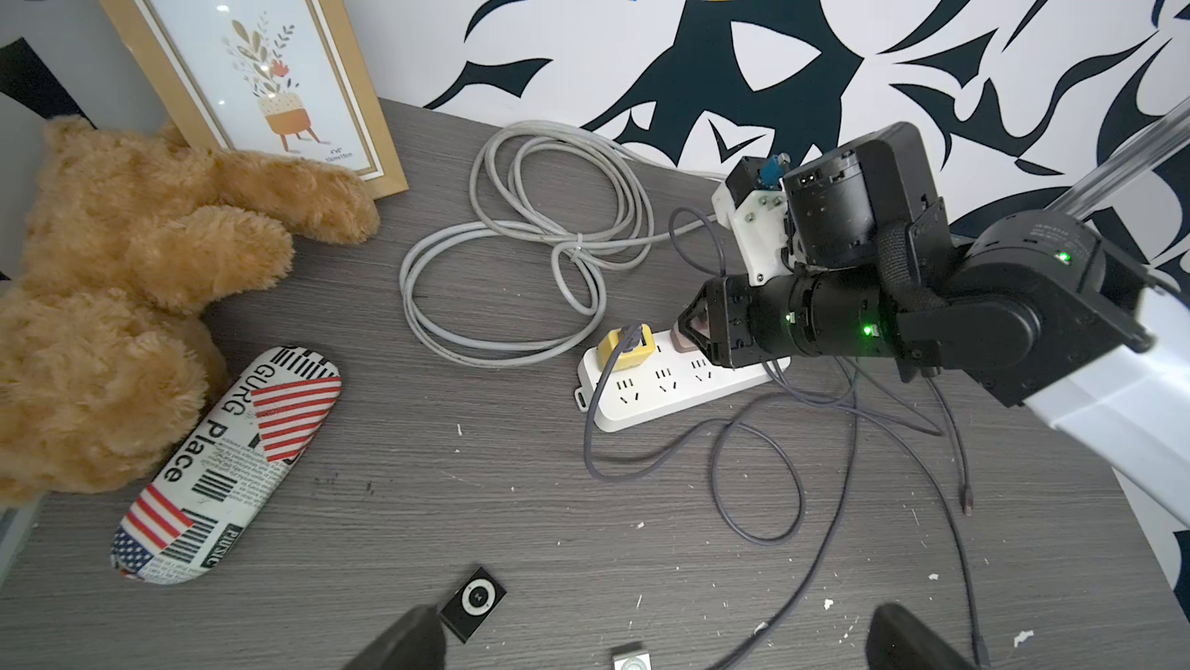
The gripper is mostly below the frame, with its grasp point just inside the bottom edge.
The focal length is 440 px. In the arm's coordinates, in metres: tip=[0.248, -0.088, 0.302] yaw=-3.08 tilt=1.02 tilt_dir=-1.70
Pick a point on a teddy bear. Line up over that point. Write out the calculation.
Teddy bear: at (137, 240)
Going straight down, the gripper lands at: (536, 651)
Gap right in the picture ≈ -0.281 m
Gap up in the picture ≈ 0.209 m
Picture right, in the arm's axes = (cos(yaw), sin(yaw)) = (cos(-3.08), sin(-3.08)) = (-0.998, -0.062)
Picture up, in the arm's axes = (-sin(yaw), cos(yaw)) = (0.062, -0.998)
Move = gap right × picture right + gap up × picture up = -0.281 × (-0.998, -0.062) + 0.209 × (0.062, -0.998) = (0.293, -0.191) m
Goal = tip + move = (0.248, -0.088) + (0.293, -0.191) = (0.541, -0.279) m
Length of the move = √(0.293² + (-0.191)²) = 0.350 m
Lined up to begin with (within 0.02 m)? 0.350 ≥ 0.02, so no
